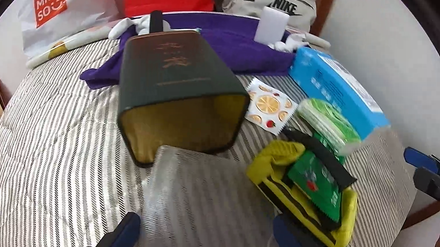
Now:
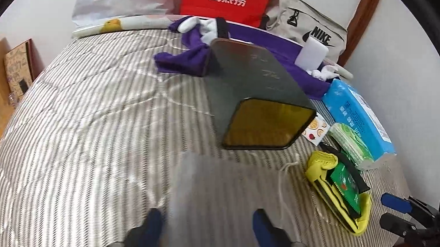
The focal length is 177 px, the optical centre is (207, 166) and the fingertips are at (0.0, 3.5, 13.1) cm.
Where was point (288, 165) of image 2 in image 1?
[234, 167]
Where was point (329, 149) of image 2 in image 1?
[295, 136]
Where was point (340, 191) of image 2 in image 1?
[305, 193]
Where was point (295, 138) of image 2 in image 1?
[237, 133]
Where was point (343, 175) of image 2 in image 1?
[313, 168]
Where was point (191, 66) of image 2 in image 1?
[112, 77]
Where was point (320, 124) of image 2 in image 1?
[283, 104]
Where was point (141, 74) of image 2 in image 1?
[74, 96]
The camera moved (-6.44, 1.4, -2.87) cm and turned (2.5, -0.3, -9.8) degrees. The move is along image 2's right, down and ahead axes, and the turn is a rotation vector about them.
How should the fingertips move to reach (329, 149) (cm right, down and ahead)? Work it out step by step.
Same point in image 1: (295, 136)
Lens distortion: too large to triangulate
Depth by eye ~ 18.1 cm
Right of the camera ~ 15.1 cm
Down from the camera ~ -2.1 cm
From the fingertips = (right, down, depth) - fingertips = (15.1, -2.1, 18.1) - (0.0, 3.5, 13.1) = (15.1, -5.6, 5.0) cm
If I closed now, would that point be between the fingertips? no
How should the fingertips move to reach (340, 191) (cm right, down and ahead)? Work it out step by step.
Same point in image 1: (305, 193)
Lens distortion: too large to triangulate
Depth by eye ~ 13.9 cm
Right of the camera ~ 13.3 cm
Down from the camera ~ 2.5 cm
From the fingertips = (right, down, depth) - fingertips = (13.3, 2.5, 13.9) - (0.0, 3.5, 13.1) = (13.3, -1.0, 0.8) cm
If I closed now, would that point be between the fingertips? no
